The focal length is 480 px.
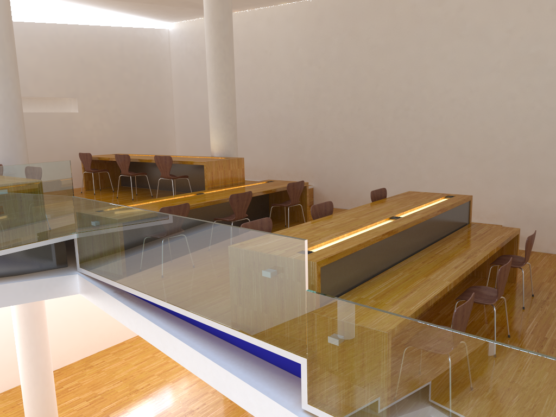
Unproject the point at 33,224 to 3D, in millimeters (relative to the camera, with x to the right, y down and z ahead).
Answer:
(-2394, 157, 4713)

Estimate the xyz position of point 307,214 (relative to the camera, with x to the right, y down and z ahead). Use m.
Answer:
(0.43, 0.09, 7.12)

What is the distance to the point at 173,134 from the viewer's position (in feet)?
34.8

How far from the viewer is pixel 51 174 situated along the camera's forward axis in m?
4.83

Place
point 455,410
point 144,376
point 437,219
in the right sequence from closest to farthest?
point 455,410 < point 437,219 < point 144,376

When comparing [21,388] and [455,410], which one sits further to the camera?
[21,388]

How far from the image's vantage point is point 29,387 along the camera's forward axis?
6.74 m

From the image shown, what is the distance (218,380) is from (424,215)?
7.56ft

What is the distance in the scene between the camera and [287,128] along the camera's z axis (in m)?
8.71

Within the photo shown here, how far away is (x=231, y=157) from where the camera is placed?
7484 millimetres

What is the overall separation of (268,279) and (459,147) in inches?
186

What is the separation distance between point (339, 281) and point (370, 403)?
831 mm

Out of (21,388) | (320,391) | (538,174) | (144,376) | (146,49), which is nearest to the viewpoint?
(320,391)

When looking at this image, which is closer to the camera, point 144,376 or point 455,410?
point 455,410

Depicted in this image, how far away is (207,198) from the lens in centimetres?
573

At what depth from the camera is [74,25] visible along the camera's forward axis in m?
8.64

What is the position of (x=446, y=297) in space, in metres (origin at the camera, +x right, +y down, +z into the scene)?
(1.71, 0.90, 4.87)

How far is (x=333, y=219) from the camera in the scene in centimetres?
436

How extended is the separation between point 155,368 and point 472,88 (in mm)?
7144

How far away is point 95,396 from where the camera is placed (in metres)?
8.04

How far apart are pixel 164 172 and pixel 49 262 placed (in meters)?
2.13

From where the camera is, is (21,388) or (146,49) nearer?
(21,388)

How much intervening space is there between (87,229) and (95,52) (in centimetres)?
536
